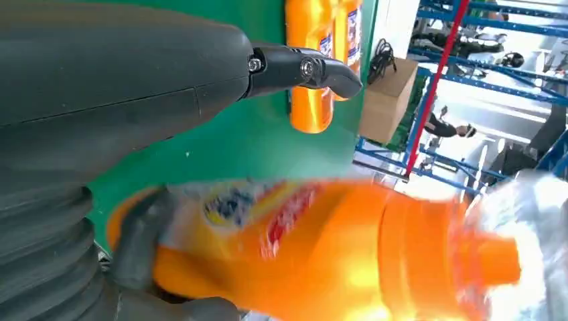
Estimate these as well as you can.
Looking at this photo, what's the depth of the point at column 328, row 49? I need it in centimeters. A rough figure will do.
42 centimeters
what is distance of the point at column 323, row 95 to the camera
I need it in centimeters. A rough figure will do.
47 centimeters
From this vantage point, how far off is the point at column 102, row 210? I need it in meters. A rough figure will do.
0.27 meters
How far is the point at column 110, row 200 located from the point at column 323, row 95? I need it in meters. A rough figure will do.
0.34 meters
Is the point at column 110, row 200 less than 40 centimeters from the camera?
yes
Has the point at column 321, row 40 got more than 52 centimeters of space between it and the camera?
no
